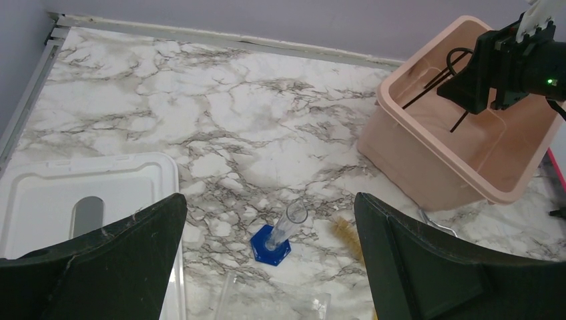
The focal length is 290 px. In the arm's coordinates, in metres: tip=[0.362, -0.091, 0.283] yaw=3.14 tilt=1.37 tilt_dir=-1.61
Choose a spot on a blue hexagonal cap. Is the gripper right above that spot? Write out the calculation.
Blue hexagonal cap: pixel (269, 257)
Going straight down, the gripper lands at: (241, 271)
Error right in the picture: about 0.036 m
Error up in the picture: about 0.019 m
Picture right, in the arm's axes = (cos(yaw), sin(yaw)) = (cos(3.14), sin(3.14)) = (-1.000, 0.002)
Picture up, in the arm's axes = (-sin(yaw), cos(yaw)) = (-0.002, -1.000)
Move = error right * picture right + error up * picture up = 0.036 * (-1.000, 0.002) + 0.019 * (-0.002, -1.000) = (-0.036, -0.019) m
New position = tip + move = (0.362, -0.091) + (-0.036, -0.019) = (0.326, -0.110) m
Distance to move = sqrt((-0.036)^2 + (-0.019)^2) = 0.041 m
Lined up (within 0.02 m)? 0.041 >= 0.02, so no
